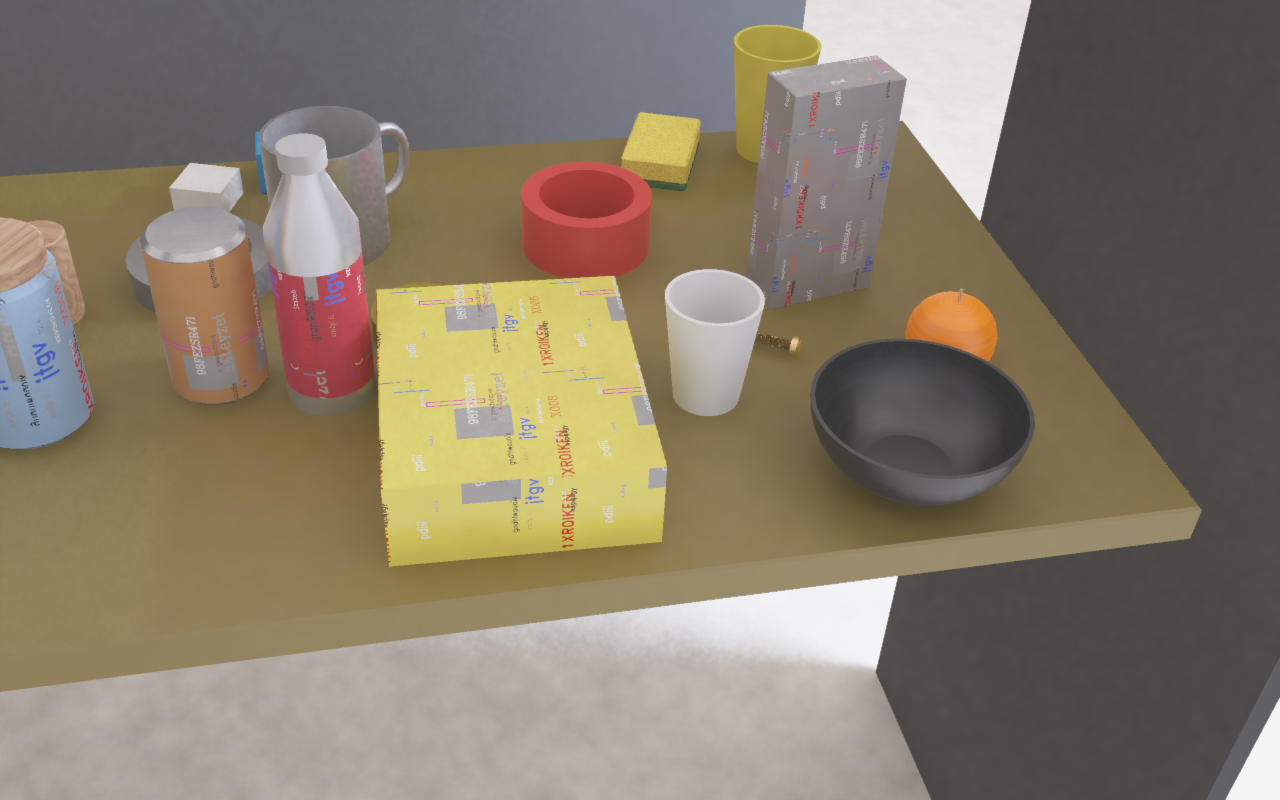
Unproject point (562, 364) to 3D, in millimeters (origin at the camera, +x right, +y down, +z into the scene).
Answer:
(-50, -23, 863)

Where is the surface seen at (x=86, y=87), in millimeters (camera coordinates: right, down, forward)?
(-601, -340, 1455)

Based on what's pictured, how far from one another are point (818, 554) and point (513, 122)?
2.972 feet

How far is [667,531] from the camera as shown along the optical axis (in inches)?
33.02

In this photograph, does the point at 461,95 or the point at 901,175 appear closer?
the point at 901,175

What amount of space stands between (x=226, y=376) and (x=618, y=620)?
3.585ft

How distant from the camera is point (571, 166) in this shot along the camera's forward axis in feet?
3.602

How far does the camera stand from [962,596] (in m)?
1.542

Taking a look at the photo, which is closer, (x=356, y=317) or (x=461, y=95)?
(x=356, y=317)

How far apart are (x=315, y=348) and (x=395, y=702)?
1.012 meters

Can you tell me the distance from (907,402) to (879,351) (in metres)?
0.042

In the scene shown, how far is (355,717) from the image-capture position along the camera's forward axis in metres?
1.761

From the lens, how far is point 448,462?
78.5cm

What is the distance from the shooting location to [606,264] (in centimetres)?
104.9

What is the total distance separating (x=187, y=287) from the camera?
851 millimetres

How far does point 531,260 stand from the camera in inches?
42.09

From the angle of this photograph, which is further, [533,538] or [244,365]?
[244,365]
